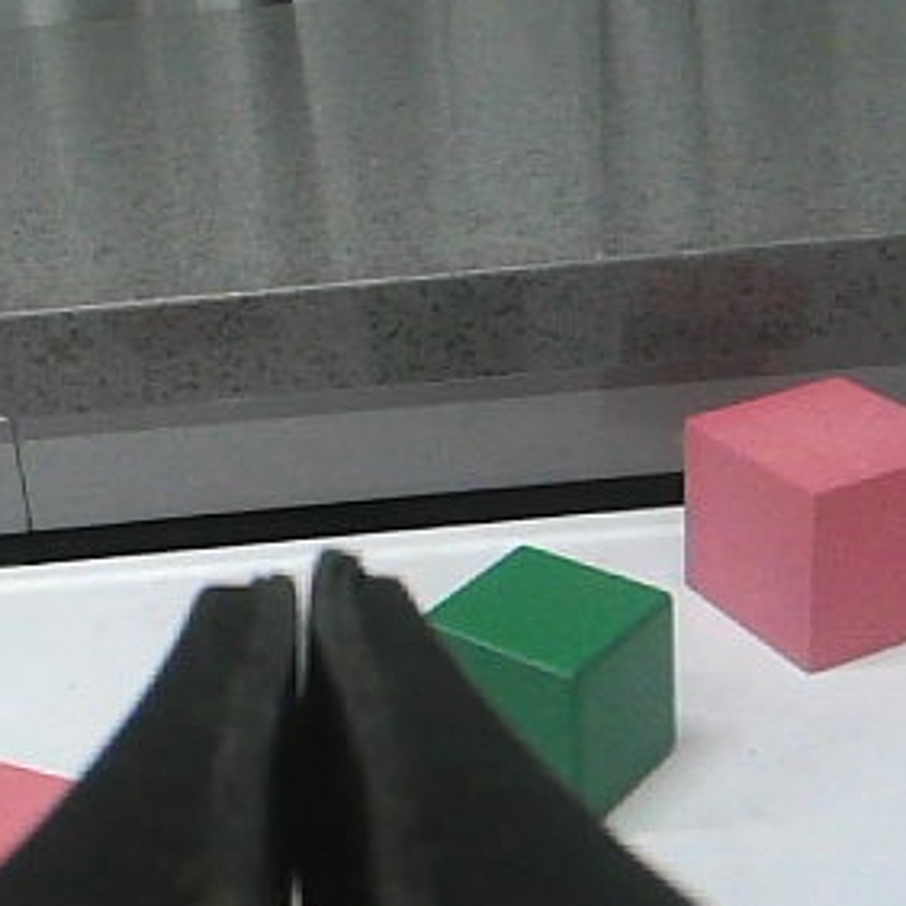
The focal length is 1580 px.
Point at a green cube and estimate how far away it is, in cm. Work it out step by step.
Position in the image: (560, 669)
Edges: (498, 560), (669, 748)
Size in the image = √((669 - 498)² + (748 - 560)²) = 254 px
Actual size ≈ 6.6 cm
Distance from the camera = focal length × actual size / size in the image = 1580 × 6.6 / 254 = 41.1 cm
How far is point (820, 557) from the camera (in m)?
0.449
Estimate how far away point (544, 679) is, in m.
0.392
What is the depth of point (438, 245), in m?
0.555
